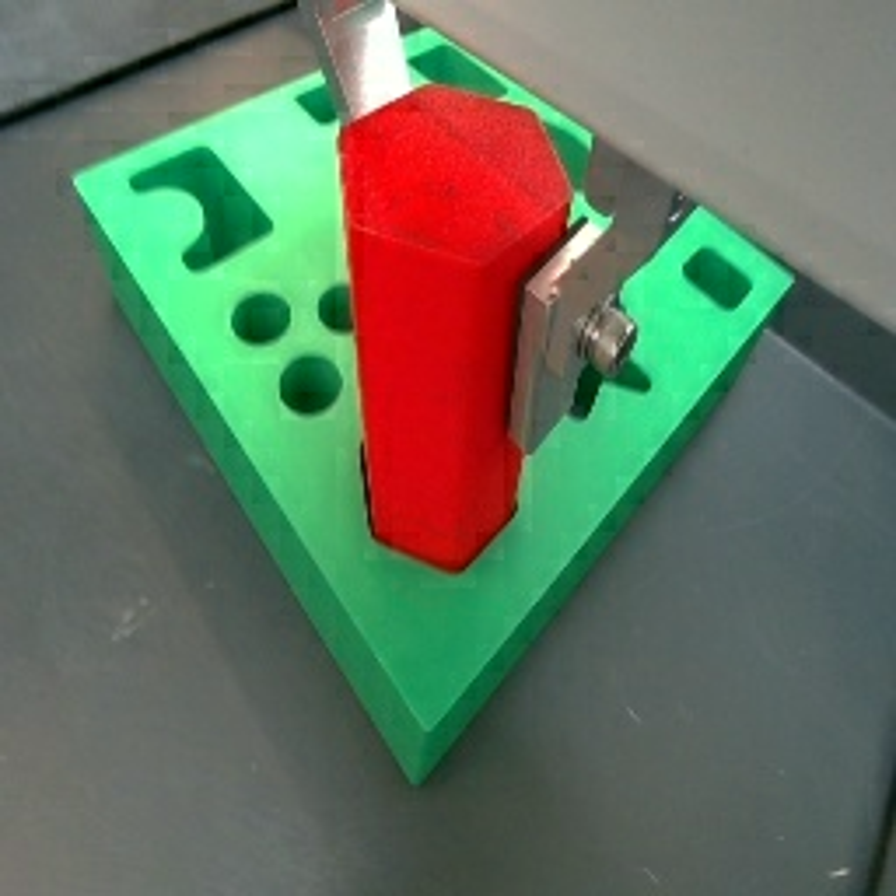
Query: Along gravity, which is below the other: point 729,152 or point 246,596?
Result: Point 246,596.
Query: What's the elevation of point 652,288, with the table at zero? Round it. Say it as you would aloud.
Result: Five centimetres.
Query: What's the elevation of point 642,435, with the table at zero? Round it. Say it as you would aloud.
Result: Five centimetres.
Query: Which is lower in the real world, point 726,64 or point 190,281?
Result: Point 190,281.
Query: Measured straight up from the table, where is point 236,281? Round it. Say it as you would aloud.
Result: Five centimetres.
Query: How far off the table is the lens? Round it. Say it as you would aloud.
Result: Twenty centimetres.
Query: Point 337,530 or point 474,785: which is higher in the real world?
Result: Point 337,530.
